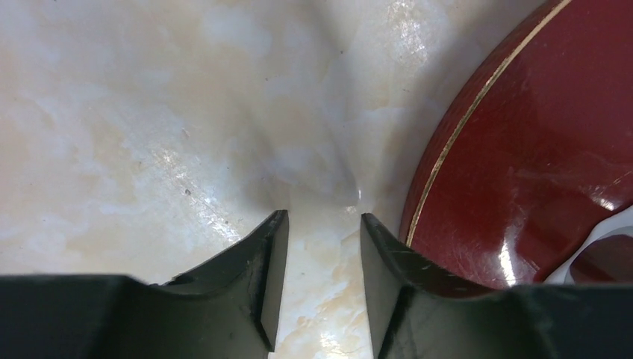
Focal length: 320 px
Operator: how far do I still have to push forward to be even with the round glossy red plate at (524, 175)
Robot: 28 mm
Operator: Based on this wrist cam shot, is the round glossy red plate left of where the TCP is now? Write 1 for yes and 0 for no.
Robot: 0
